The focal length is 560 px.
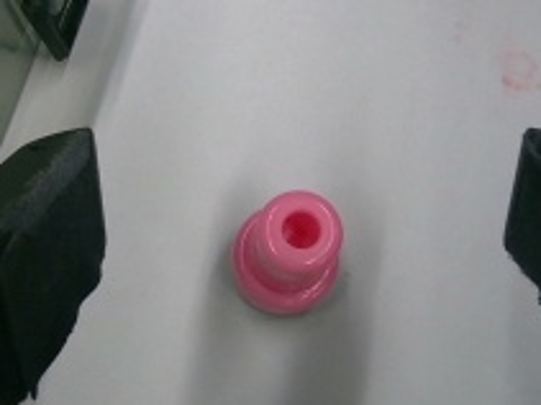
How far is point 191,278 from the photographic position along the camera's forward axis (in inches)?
5.63

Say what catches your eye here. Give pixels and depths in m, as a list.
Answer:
- small pink plastic spool (285, 252): 0.109 m

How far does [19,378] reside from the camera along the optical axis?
0.227ft

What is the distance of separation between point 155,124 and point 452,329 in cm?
9.7

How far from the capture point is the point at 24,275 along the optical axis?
0.07m

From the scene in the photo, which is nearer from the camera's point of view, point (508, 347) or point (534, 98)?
point (508, 347)

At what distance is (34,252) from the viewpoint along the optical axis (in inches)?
2.88

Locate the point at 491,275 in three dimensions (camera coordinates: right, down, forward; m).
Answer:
(0.060, 0.020, 0.151)

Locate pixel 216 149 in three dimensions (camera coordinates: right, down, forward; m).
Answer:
(-0.015, -0.015, 0.155)

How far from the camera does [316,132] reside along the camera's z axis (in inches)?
6.27

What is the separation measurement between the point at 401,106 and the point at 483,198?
3.6cm

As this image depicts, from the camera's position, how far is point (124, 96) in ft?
0.51

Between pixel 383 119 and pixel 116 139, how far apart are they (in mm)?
77

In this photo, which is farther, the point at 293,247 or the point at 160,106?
the point at 160,106

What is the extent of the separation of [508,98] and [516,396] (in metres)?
0.09

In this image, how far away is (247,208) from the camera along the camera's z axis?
15.0 centimetres

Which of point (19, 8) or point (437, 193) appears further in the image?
point (437, 193)

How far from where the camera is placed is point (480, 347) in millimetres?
145
